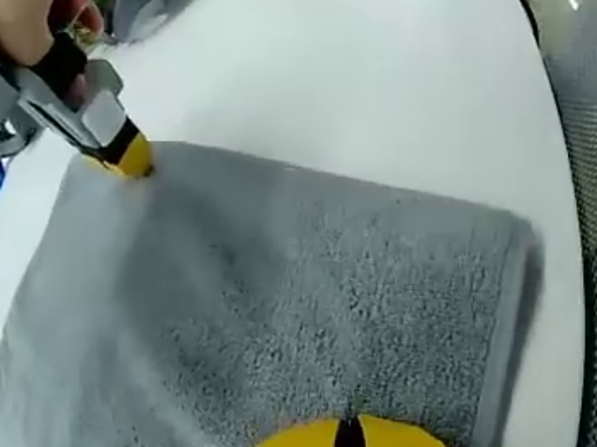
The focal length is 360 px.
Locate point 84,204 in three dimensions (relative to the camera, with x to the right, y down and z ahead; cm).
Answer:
(-16.8, -1.8, 24.5)

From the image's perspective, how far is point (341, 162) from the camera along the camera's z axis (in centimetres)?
17.8

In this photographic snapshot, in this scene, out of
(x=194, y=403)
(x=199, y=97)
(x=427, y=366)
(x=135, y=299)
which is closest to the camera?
(x=427, y=366)

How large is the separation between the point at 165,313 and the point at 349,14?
256mm

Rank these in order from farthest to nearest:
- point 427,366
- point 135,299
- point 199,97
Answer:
point 199,97 → point 135,299 → point 427,366

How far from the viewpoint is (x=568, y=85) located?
153 mm

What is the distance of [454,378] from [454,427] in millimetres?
17

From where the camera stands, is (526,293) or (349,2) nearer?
(526,293)

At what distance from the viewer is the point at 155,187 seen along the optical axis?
0.673 feet

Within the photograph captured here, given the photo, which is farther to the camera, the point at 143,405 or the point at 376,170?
the point at 376,170

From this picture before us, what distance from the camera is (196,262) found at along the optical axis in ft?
0.522

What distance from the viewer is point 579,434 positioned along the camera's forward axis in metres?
0.083

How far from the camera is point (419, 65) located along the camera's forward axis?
198mm

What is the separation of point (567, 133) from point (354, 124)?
0.116 metres

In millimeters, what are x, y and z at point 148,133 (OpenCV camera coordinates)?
(-125, -74, 273)

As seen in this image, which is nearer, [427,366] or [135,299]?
[427,366]

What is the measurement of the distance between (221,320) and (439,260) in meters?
0.088

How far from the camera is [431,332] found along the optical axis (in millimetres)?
110

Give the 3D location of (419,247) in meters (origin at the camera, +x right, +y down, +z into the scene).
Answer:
(0.043, 0.008, 0.125)

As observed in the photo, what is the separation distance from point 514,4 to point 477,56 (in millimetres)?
93

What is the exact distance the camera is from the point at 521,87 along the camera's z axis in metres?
0.163

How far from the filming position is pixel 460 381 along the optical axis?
0.101 metres

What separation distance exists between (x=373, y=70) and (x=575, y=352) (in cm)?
19.0
